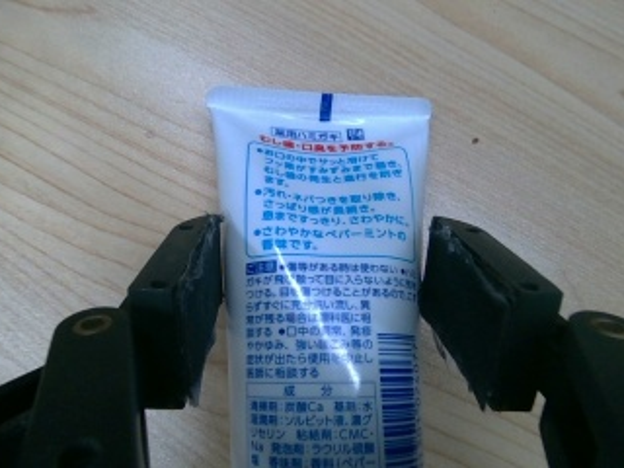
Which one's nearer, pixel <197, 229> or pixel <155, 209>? Pixel <197, 229>.
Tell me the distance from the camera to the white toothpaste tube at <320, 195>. 0.103 m.
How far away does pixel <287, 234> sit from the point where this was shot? 0.096 m.
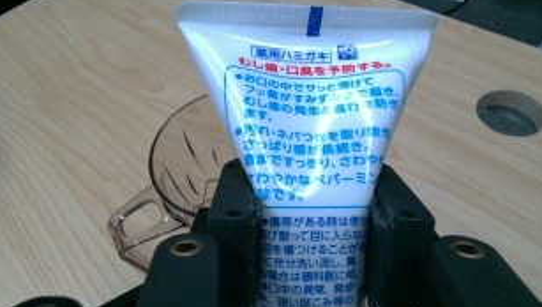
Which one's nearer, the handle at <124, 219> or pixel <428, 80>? The handle at <124, 219>.
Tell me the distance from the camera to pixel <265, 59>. 0.087 m.
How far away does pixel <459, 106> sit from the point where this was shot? 0.309 m.
